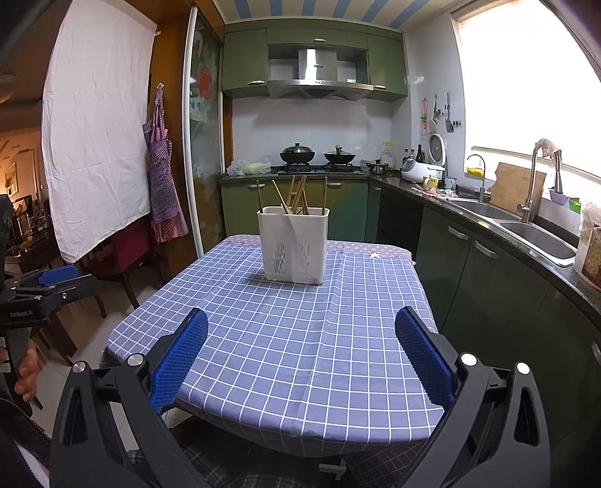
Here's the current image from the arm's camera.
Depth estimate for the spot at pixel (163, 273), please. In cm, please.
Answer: Around 161.6 cm
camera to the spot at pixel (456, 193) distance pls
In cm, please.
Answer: Around 113.1 cm
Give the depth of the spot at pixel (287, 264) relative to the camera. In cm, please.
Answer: Around 50.3 cm
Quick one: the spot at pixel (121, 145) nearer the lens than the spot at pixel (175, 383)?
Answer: Nope
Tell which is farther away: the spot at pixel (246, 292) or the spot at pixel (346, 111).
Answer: The spot at pixel (346, 111)
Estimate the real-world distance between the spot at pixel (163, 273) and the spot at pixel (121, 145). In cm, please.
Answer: Around 105.5 cm
